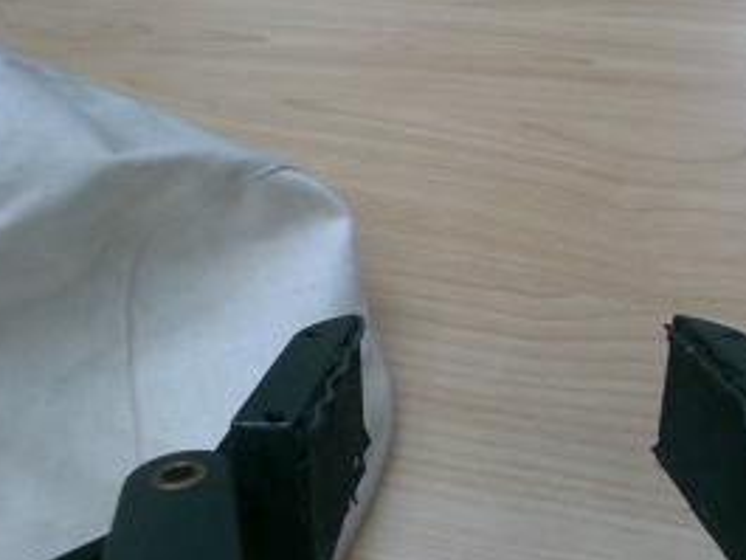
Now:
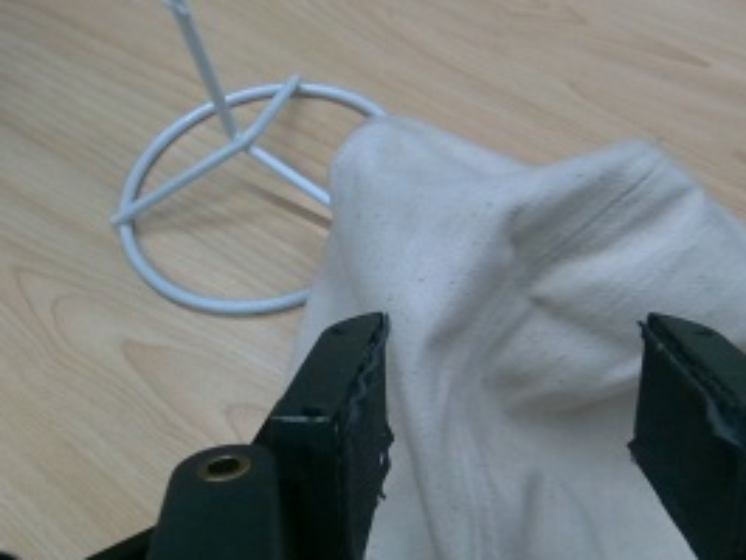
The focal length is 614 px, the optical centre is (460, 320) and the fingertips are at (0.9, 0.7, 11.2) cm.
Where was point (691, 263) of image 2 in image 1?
out of view
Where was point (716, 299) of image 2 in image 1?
[19, 151]
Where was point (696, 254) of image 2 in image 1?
out of view
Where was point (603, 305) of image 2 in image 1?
out of view
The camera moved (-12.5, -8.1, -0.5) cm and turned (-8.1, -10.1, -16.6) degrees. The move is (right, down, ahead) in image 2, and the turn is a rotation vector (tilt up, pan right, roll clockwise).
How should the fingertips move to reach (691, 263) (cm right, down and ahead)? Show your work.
In image 1: out of view, so can't triangulate
Depth by eye ~ 15.5 cm
Right of the camera = (x - centre x) * depth / focal length = (691 - 460) * 15.5 / 614 = 5.8 cm
Down from the camera = (y - centre y) * depth / focal length = (263 - 320) * 15.5 / 614 = -1.4 cm
From the fingertips = (right, down, depth) - fingertips = (5.8, -1.4, 15.5) - (0.9, 0.7, 11.2) = (4.9, -2.1, 4.3) cm
Between the fingers? no
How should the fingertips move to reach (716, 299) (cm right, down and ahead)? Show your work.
In image 1: (19, 151)
Lens distortion: small
With the camera's turn undone = (19, 151) rotated by (8.1, 10.1, 16.6) degrees = (218, -27)
Shift in x = 218 - 716 = -498 px
Pixels from centre = 218 - 460 = -242 px
Depth = (focal length * move right - pixels from centre * move ahead) / shift = (614 * (-12.5) - (-242) * (-0.5)) / (-498) = (-7675 - 121) / (-498) = -7796 / (-498) = 15.7 cm
Right of the camera = (x - centre x) * depth / focal length = (716 - 460) * 15.7 / 614 = 6.5 cm
Down from the camera = (y - centre y) * depth / focal length = (299 - 320) * 15.7 / 614 = -0.5 cm
From the fingertips = (right, down, depth) - fingertips = (6.5, -0.5, 15.7) - (0.9, 0.7, 11.2) = (5.6, -1.2, 4.5) cm
Between the fingers? no
